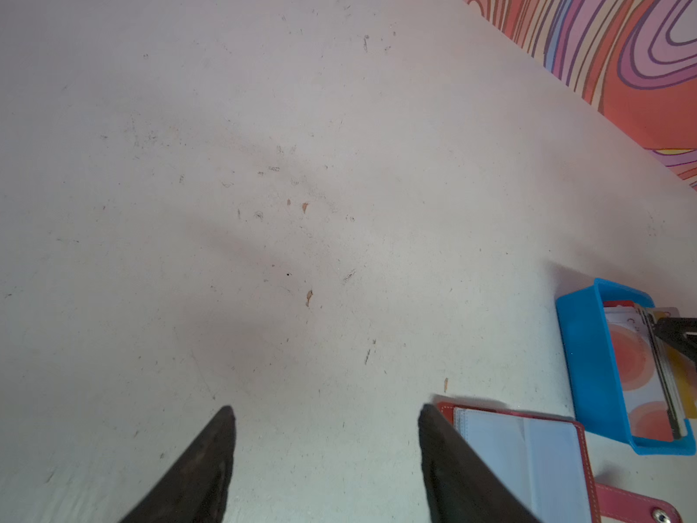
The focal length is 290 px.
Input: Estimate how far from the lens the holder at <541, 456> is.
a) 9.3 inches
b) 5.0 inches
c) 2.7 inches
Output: a
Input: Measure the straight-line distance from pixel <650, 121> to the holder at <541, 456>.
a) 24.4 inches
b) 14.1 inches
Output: a
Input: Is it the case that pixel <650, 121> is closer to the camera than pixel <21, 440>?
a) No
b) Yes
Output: a
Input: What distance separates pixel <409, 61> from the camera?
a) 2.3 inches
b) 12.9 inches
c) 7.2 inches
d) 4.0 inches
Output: b
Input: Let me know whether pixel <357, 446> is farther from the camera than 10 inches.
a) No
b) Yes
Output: a
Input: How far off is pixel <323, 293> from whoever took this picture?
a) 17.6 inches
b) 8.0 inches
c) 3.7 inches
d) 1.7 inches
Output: b
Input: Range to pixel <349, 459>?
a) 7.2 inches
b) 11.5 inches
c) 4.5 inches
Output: a
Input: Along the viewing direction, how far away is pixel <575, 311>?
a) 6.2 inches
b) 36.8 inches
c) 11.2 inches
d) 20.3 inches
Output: c
